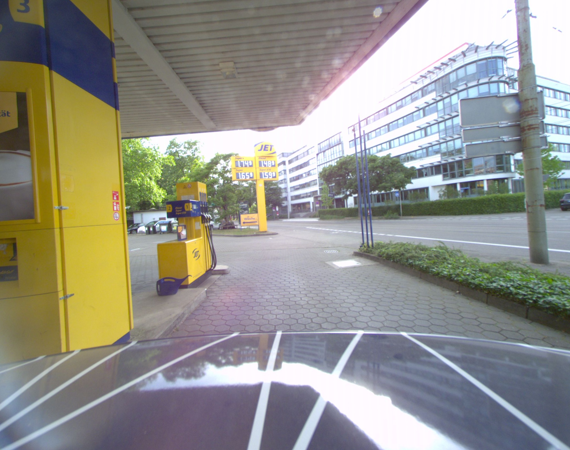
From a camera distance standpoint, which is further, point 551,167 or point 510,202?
point 551,167

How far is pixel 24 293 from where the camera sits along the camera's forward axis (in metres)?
1.76

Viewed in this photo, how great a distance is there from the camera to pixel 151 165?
116 feet

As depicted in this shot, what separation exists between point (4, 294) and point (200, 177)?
989 inches

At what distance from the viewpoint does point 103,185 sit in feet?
8.15

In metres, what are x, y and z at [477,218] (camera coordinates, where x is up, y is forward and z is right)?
(0.63, 22.32, 17.49)

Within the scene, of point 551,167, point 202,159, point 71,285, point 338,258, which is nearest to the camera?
point 71,285

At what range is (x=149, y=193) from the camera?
1370 inches

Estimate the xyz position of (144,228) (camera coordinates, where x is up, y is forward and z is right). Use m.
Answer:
(-0.34, 28.18, -16.51)

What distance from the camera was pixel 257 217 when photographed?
77.7 feet

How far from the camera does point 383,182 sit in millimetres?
31295

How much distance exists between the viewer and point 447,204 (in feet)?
89.6

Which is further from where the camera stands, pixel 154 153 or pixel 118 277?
pixel 154 153

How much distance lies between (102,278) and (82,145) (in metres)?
1.31

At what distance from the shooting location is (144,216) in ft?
116

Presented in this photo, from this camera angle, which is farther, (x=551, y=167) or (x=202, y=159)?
(x=202, y=159)

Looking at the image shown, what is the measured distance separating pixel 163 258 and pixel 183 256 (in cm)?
36

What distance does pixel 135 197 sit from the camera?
32704 mm

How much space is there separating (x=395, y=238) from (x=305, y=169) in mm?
60535

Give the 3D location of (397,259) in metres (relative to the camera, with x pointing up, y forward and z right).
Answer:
(-0.87, 6.34, 2.90)

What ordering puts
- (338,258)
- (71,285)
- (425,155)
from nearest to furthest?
(71,285) → (338,258) → (425,155)

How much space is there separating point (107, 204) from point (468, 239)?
46.4 ft

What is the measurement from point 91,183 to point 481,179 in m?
40.4
